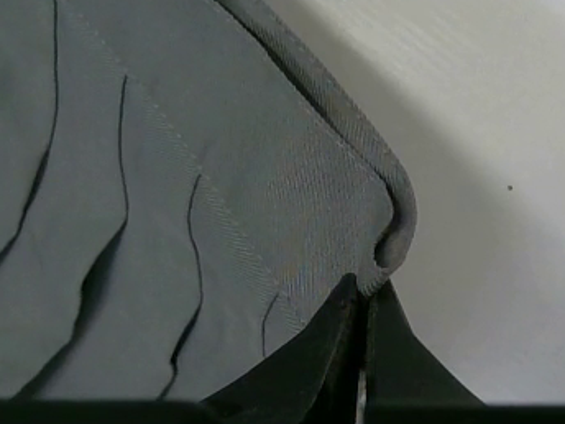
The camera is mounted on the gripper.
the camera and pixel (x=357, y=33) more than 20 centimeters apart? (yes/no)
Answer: yes
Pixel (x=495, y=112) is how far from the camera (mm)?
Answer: 277 millimeters
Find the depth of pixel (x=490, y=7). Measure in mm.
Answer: 276 millimeters
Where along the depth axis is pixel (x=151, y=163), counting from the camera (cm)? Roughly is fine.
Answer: 29 centimeters
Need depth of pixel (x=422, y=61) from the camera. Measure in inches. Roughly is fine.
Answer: 11 inches
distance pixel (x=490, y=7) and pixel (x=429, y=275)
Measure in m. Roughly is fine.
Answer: 0.12 meters
